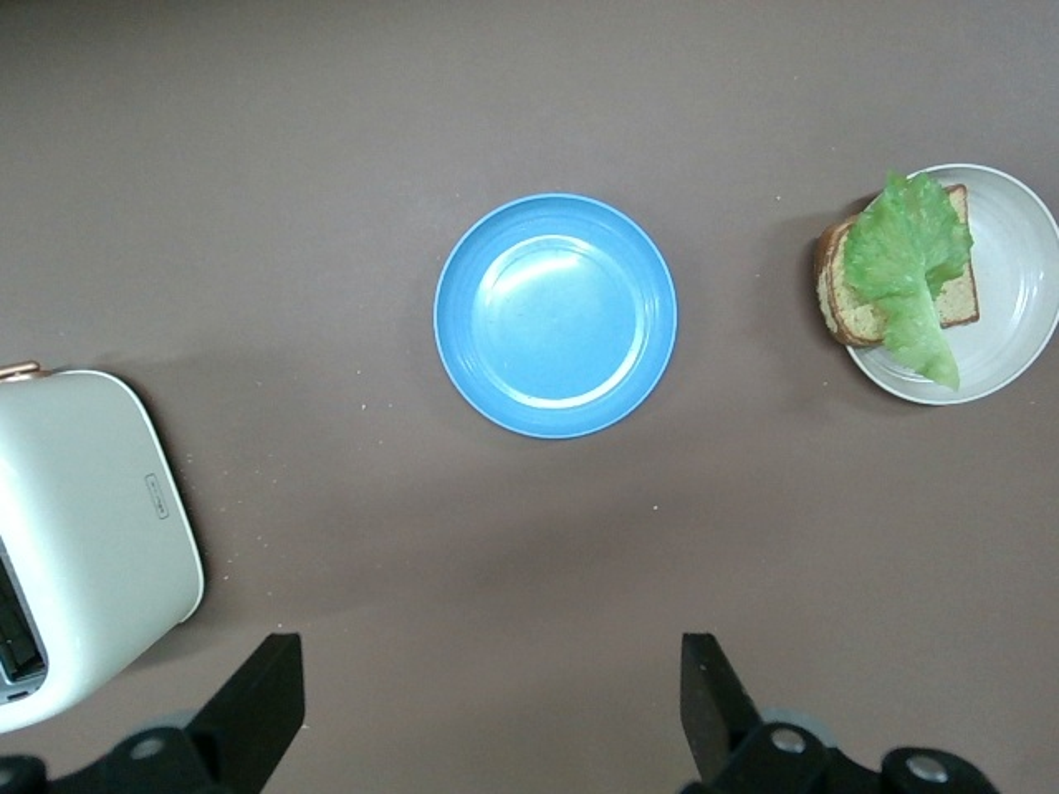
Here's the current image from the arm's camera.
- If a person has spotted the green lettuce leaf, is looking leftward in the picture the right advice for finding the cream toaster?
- yes
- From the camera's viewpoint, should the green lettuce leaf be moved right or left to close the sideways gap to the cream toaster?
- left
